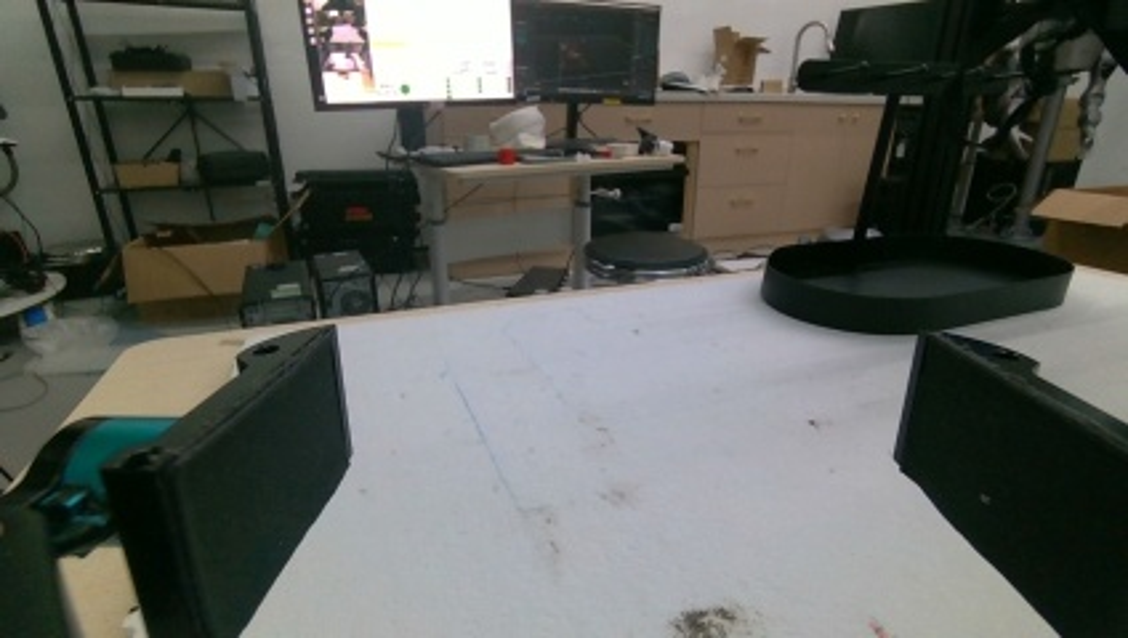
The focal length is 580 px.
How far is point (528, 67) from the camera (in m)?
1.866
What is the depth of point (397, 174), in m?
2.617
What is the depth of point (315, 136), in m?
2.787
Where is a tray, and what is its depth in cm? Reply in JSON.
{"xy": [847, 272], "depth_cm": 57.8}
